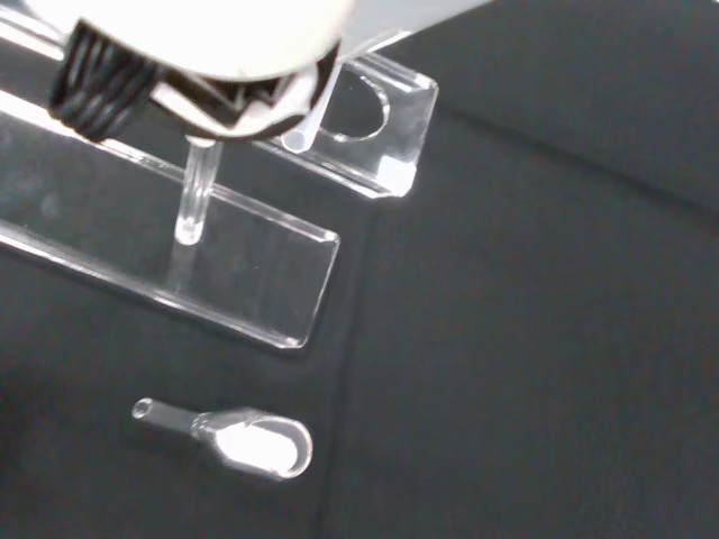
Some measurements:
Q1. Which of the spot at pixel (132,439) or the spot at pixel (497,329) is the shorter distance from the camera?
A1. Pretty sure it's the spot at pixel (132,439).

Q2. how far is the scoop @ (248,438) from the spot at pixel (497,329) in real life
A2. Estimated: 8.3 inches.

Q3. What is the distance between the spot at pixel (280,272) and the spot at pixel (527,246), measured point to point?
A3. ~8.5 inches

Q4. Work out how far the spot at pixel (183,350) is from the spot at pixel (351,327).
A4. Roughly 4.6 inches.

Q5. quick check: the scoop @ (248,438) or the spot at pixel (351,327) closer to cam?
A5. Should be the scoop @ (248,438).

